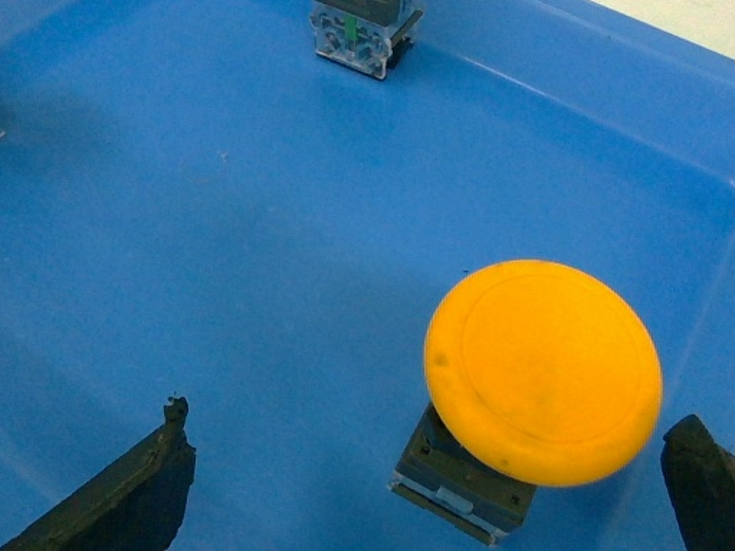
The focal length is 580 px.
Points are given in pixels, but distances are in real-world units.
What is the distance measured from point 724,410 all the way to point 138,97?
224mm

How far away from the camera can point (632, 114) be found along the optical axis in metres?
0.220

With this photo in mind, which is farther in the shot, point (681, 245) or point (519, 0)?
point (519, 0)

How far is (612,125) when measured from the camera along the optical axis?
0.225 meters

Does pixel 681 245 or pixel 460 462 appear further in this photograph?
pixel 681 245

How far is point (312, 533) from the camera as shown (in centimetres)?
14.2

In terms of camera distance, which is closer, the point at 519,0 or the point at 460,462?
the point at 460,462

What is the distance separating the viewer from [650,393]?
0.284 feet

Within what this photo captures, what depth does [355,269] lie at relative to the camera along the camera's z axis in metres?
0.186

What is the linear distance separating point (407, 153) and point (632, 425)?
0.150 meters

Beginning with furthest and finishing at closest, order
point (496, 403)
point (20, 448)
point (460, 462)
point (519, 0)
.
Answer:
point (519, 0) → point (20, 448) → point (460, 462) → point (496, 403)

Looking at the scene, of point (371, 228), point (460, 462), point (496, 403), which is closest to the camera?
point (496, 403)

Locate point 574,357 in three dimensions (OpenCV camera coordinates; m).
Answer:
(0.033, 0.013, 0.089)

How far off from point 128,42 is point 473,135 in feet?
0.486

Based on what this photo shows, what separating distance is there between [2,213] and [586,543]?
0.206 meters

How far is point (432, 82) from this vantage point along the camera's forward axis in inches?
9.28

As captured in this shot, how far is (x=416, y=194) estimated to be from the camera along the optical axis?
20.5cm

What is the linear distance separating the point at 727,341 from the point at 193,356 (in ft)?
0.507

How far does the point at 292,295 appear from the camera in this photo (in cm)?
18.0

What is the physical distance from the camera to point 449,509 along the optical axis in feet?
0.430

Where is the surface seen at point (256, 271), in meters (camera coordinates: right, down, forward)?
(-0.035, -0.001, 0.185)

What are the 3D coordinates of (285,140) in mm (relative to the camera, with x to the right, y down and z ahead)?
(-30, -50, 217)

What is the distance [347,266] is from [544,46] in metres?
0.120
